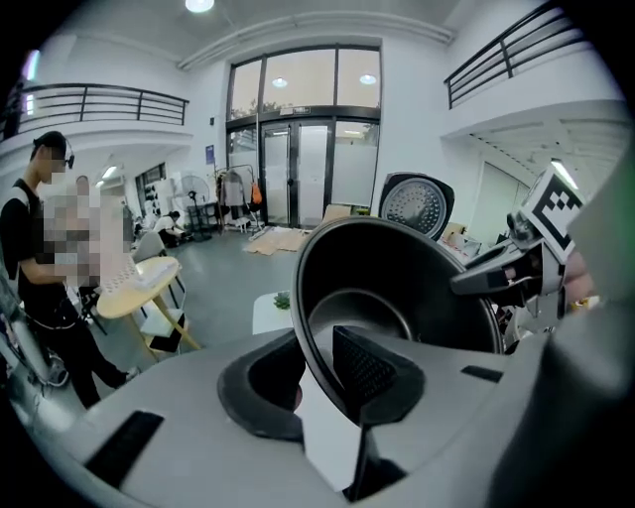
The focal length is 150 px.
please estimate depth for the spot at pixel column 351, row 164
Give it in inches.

~109.2 in.

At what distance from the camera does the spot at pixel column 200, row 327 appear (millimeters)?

~1100 mm.

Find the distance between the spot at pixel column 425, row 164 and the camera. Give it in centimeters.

~225.2 cm.

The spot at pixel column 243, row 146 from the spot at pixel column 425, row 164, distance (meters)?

~3.918 m.

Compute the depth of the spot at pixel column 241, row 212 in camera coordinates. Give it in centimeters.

~370.2 cm.

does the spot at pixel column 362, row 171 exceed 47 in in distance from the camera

Yes.

